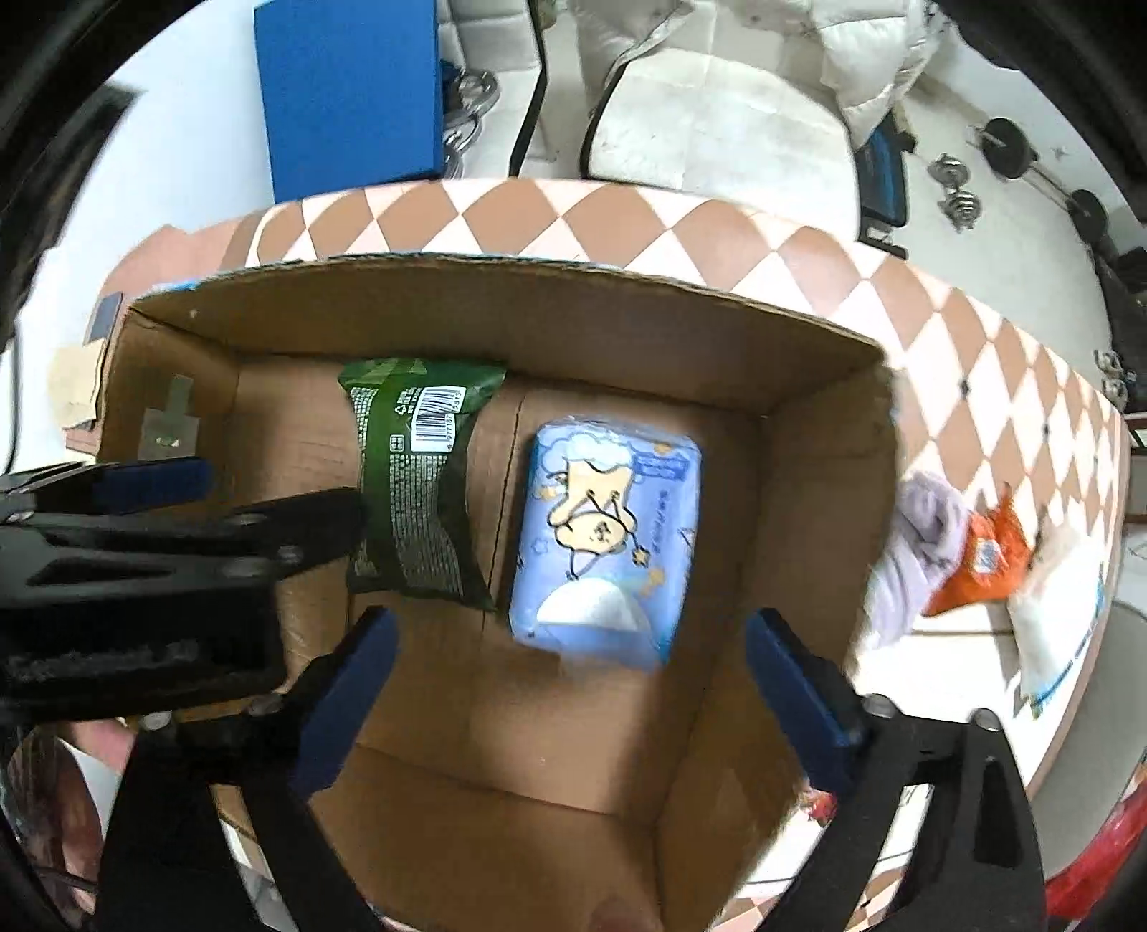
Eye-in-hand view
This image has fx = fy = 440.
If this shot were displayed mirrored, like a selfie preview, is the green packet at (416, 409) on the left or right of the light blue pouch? right
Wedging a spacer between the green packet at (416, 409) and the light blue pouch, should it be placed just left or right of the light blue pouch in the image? left
